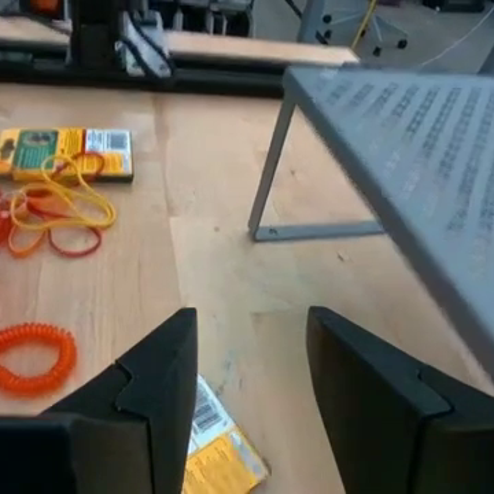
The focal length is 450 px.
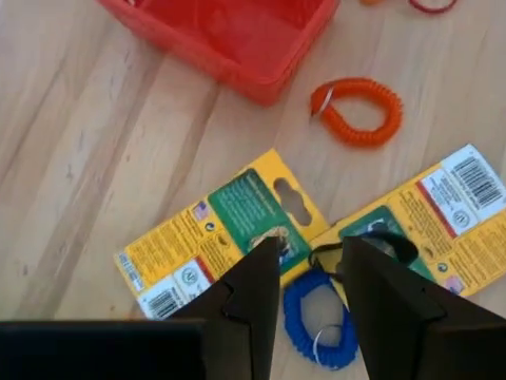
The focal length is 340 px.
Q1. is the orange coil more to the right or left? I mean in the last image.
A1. right

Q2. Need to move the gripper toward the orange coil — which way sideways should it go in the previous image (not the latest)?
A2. left

